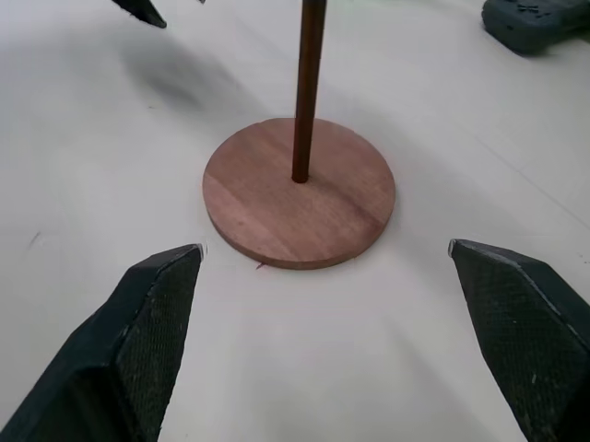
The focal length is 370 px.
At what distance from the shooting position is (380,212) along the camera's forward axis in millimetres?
254

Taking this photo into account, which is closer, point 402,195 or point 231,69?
point 402,195

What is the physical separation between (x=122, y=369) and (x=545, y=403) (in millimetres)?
73

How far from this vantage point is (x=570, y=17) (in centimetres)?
39.1

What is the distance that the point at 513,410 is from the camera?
7.2 cm

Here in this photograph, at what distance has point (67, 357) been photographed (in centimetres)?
5.6

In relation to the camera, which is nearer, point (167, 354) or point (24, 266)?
point (167, 354)

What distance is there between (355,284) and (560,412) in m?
0.171

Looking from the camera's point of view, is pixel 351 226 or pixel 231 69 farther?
pixel 231 69

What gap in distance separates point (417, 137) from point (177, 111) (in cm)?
21.4

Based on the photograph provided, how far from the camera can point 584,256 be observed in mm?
251

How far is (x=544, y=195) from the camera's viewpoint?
0.932 feet

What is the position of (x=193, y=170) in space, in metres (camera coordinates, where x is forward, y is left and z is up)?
(0.288, 0.077, 0.040)

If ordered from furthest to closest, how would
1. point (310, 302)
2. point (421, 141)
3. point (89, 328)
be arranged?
point (421, 141)
point (310, 302)
point (89, 328)

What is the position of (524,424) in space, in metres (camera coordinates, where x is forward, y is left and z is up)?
(0.069, -0.045, -0.039)

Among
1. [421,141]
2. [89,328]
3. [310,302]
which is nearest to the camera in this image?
[89,328]

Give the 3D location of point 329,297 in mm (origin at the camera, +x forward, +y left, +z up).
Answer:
(225, -24, -48)

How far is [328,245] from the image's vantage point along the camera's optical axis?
23.6 cm

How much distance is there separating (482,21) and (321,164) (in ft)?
1.107

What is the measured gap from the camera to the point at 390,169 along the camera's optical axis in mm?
292

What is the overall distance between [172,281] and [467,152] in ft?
0.973

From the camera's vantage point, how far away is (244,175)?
0.880 feet

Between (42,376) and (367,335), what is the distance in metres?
0.180
